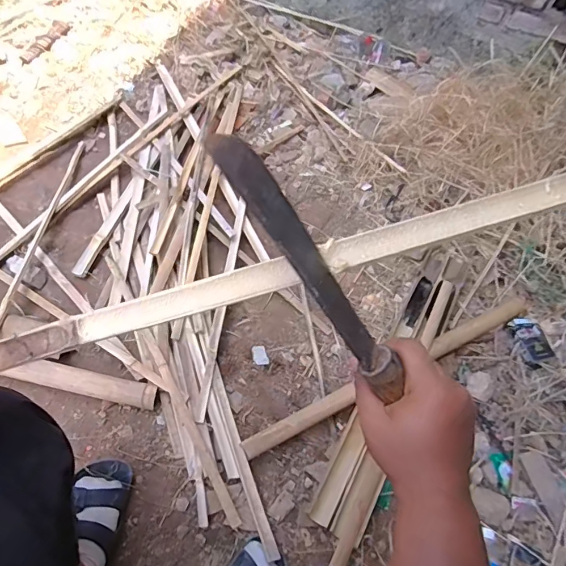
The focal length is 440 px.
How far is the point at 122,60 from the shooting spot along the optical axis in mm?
1494

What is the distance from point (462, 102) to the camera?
1356mm

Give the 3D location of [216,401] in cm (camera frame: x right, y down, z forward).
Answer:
(-13.7, 24.0, 85.8)

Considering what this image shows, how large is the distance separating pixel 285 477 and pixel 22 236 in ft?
2.682

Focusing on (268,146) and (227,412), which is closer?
(227,412)

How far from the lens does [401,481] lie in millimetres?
348

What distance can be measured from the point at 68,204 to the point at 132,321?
935 millimetres

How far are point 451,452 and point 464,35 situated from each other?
5.858ft

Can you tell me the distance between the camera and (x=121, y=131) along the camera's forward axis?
1.340 meters

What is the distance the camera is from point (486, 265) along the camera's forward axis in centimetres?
120.2

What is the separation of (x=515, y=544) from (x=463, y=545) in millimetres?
648

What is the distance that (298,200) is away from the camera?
130.2 centimetres

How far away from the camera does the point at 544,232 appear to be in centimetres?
128.9

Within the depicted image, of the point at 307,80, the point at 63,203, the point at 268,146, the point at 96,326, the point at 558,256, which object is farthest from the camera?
the point at 307,80

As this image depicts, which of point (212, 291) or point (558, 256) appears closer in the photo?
point (212, 291)

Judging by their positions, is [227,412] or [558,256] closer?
[227,412]

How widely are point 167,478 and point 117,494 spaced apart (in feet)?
0.317

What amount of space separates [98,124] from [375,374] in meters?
1.302

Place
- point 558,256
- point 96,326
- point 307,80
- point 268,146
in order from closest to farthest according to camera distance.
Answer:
point 96,326
point 558,256
point 268,146
point 307,80

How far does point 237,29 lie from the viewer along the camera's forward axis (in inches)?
63.42

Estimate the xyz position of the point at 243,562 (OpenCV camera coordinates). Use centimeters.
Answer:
(-6.9, 46.4, 69.6)

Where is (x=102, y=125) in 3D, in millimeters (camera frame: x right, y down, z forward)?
(-565, -482, 1340)

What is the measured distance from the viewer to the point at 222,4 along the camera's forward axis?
1762mm
